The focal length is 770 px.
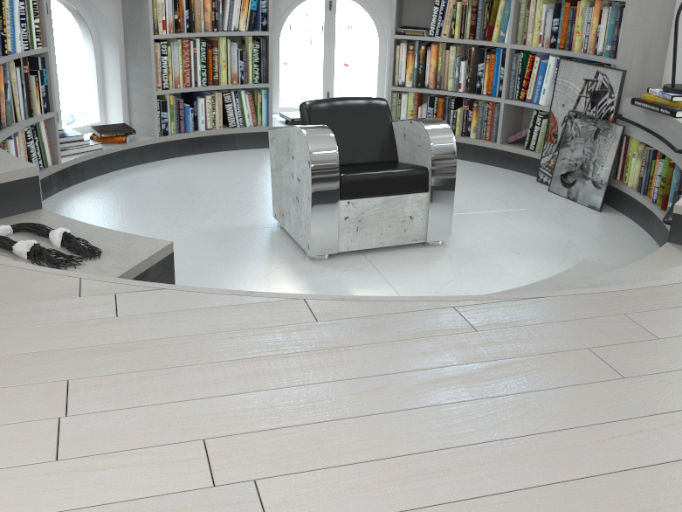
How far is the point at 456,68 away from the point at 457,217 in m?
1.60

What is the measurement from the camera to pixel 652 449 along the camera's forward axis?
4.53 ft

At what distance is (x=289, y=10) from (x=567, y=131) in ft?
8.23

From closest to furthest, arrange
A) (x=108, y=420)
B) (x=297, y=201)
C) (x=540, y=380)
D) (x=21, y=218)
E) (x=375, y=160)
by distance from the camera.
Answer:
(x=108, y=420), (x=540, y=380), (x=21, y=218), (x=297, y=201), (x=375, y=160)

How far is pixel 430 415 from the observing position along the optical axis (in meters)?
1.46

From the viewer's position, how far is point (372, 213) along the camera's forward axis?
157 inches

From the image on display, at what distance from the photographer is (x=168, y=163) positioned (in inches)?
221

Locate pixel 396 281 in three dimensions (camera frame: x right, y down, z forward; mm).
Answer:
(271, 124, 3759)

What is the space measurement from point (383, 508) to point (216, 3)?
5021 mm

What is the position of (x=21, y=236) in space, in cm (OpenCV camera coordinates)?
(-113, -7, 273)

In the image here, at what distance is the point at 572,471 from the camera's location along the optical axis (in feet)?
4.32

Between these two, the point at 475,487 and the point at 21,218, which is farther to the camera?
the point at 21,218

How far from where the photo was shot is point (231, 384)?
1.53m

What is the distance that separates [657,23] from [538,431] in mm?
4086

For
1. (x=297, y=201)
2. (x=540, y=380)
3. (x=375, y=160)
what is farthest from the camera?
(x=375, y=160)

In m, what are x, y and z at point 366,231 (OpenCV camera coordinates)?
(0.13, -0.13, 4.01)

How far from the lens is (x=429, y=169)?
13.3ft

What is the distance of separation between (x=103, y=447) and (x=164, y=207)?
348 cm

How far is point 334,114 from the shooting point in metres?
4.30

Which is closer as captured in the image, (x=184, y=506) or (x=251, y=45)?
(x=184, y=506)

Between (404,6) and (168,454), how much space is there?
5.32 m

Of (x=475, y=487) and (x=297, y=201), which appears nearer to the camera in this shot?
(x=475, y=487)

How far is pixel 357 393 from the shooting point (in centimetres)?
152
